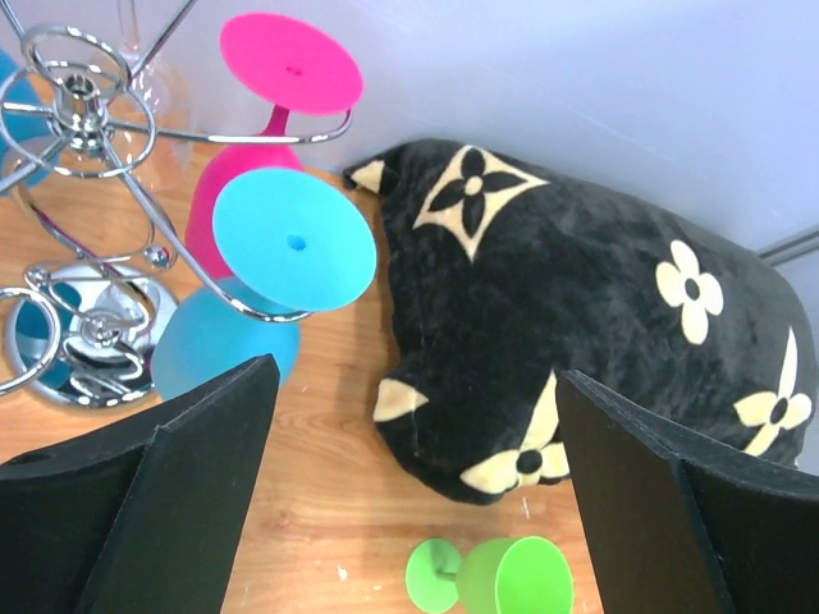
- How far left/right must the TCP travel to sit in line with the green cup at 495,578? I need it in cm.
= 6.4 right
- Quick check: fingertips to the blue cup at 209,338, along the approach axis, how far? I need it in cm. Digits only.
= 7.9
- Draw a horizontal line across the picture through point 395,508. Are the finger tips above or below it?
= above
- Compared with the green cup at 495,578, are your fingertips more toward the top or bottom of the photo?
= top
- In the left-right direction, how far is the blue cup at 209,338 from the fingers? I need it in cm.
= 11.5 left
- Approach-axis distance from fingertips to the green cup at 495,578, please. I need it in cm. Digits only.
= 1.2
